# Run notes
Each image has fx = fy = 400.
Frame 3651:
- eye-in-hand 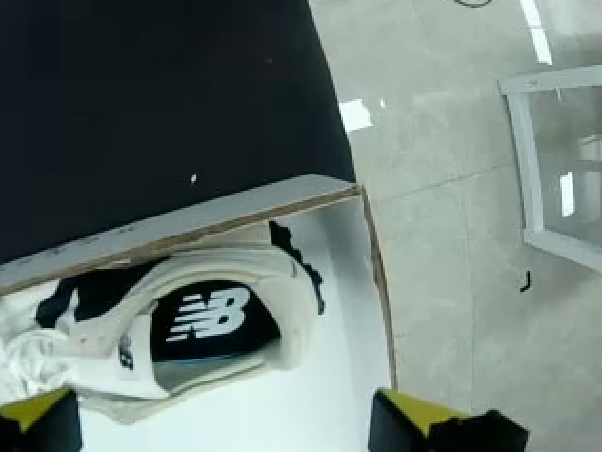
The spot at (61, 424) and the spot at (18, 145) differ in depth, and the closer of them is the spot at (61, 424).
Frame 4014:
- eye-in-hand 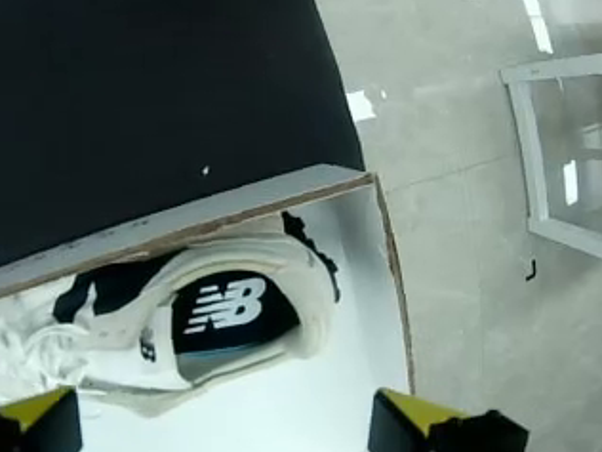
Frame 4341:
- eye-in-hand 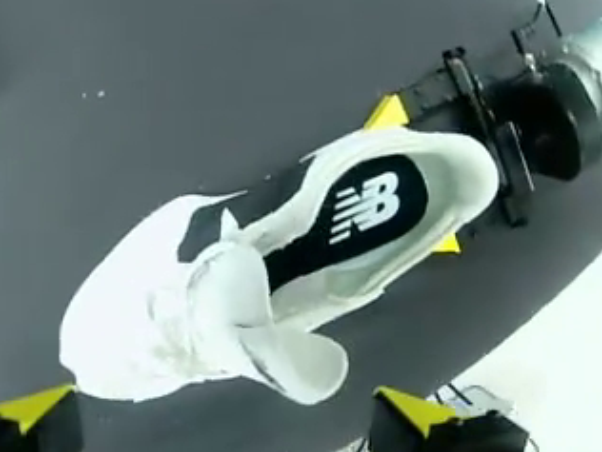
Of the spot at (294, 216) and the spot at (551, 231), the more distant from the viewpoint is the spot at (551, 231).
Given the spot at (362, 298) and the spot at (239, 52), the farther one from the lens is the spot at (239, 52).
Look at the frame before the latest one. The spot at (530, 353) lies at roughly 1.440 m from the camera.
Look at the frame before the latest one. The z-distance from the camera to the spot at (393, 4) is 1.067 m.
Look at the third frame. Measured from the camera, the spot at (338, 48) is 0.301 m away.
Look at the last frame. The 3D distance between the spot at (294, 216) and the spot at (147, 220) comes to 0.118 m.
